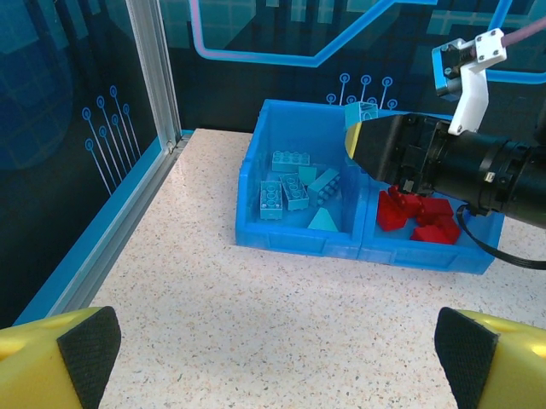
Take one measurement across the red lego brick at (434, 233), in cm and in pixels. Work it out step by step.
Actual size ≈ 4.2 cm
Edge pixels: (413, 232), (446, 235)
Size in pixels = sqrt((446 - 413)^2 + (235 - 232)^2) = 33 px
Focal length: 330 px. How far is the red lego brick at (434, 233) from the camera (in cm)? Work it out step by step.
Depth = focal length * actual size / size in pixels = 330 * 4.2 / 33 = 42.0 cm
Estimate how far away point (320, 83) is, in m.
0.598
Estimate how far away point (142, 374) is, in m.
0.330
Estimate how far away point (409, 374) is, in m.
0.336
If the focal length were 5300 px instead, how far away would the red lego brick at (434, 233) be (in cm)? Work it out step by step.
Depth = focal length * actual size / size in pixels = 5300 * 4.2 / 33 = 674.5 cm
